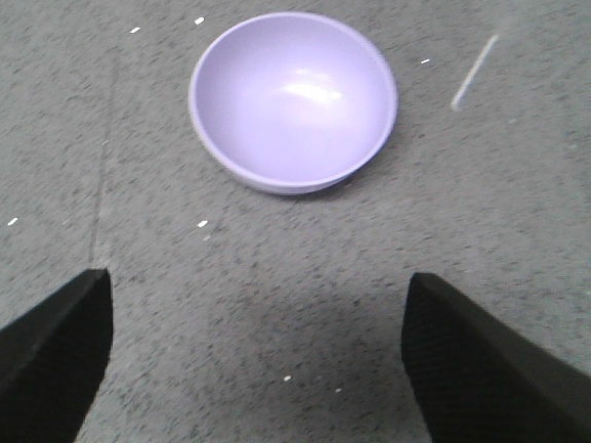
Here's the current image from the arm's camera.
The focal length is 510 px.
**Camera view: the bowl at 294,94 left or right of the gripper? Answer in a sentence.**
The bowl at 294,94 lies to the gripper's right.

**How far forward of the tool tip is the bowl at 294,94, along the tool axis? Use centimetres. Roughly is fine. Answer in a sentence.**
Looking down the gripper's axis, the fingertips are behind the bowl at 294,94 by 27 centimeters.

